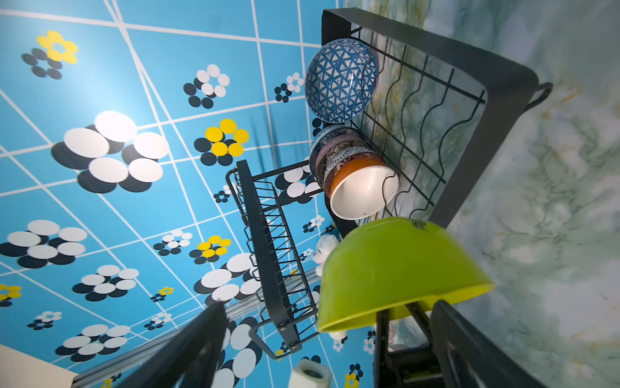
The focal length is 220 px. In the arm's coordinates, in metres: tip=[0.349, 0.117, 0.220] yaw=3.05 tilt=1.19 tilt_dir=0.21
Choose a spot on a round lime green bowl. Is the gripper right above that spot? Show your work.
Round lime green bowl: at (399, 262)
Spot straight below the gripper: (599, 184)
Offset right in the picture ≈ -0.012 m
Offset up in the picture ≈ -0.013 m
Picture right, in the arm's axes = (cos(yaw), sin(yaw)) = (cos(3.05), sin(3.05)) = (-0.996, 0.091)
Picture up, in the arm's axes = (-sin(yaw), cos(yaw)) = (-0.091, -0.996)
Move = offset right × picture right + offset up × picture up = -0.012 × (-0.996, 0.091) + (-0.013) × (-0.091, -0.996) = (0.013, 0.012) m
Target = tip + move = (0.349, 0.117) + (0.013, 0.012) = (0.362, 0.129) m
Length of the move = √(0.013² + 0.012²) = 0.018 m
Lined up (within 0.02 m)? 0.018 < 0.02, so yes
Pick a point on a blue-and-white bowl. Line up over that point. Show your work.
Blue-and-white bowl: at (343, 73)
Spot straight below the gripper: (599, 184)
Offset right in the picture ≈ -0.278 m
Offset up in the picture ≈ 0.003 m
Picture right, in the arm's axes = (cos(yaw), sin(yaw)) = (cos(3.05), sin(3.05)) = (-0.996, 0.091)
Picture up, in the arm's axes = (-sin(yaw), cos(yaw)) = (-0.091, -0.996)
Move = offset right × picture right + offset up × picture up = -0.278 × (-0.996, 0.091) + 0.003 × (-0.091, -0.996) = (0.277, -0.028) m
Target = tip + move = (0.349, 0.117) + (0.277, -0.028) = (0.626, 0.089) m
Length of the move = √(0.277² + (-0.028)²) = 0.278 m
Lined up already (within 0.02 m)? 0.278 ≥ 0.02, so no
